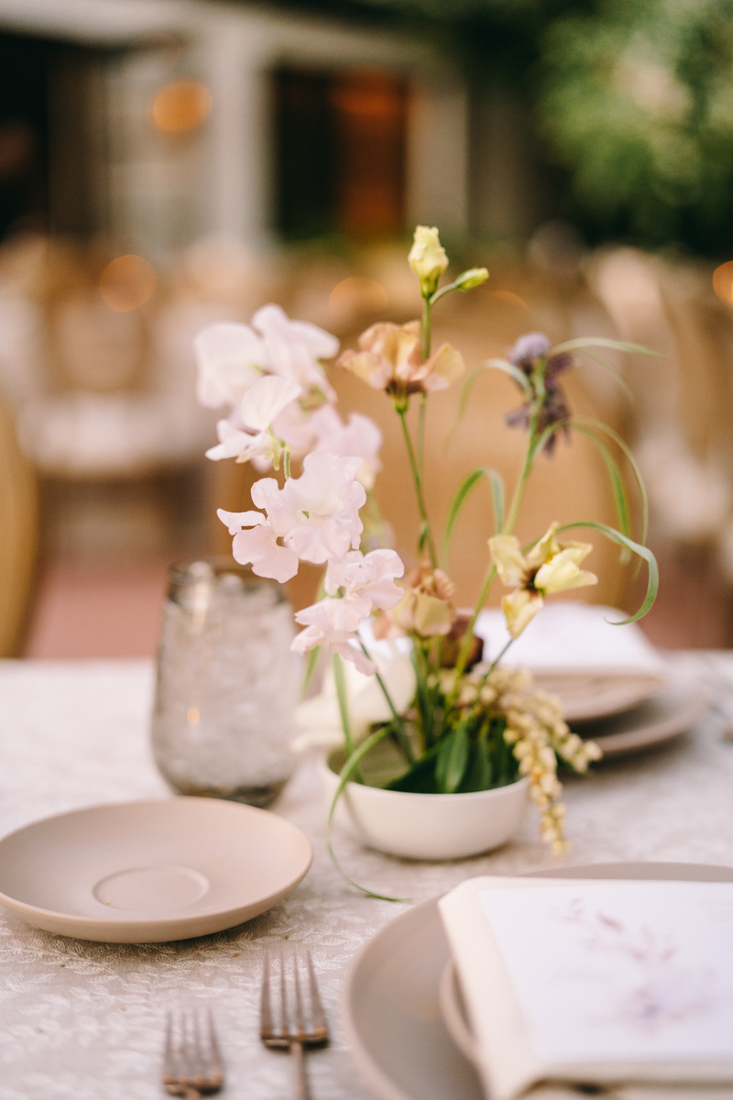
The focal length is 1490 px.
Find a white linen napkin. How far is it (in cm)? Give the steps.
Location: (572, 640)
Edge pixels: (475, 632), (655, 649)
Apparent size = √((655 − 475)² + (649 − 632)²) = 181 px
True size ≈ 13.1 cm
Depth = focal length × true size ÷ apparent size = 1490 × 13.1 ÷ 181 = 107.8 cm
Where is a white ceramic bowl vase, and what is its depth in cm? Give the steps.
Location: (428, 818)
Edge pixels: (329, 804), (519, 824)
Apparent size = √((519 − 329)² + (824 − 804)²) = 191 px
True size ≈ 10.8 cm
Depth = focal length × true size ÷ apparent size = 1490 × 10.8 ÷ 191 = 84.3 cm
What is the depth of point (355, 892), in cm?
82.5
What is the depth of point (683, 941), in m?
0.687
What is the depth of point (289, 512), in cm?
73.6
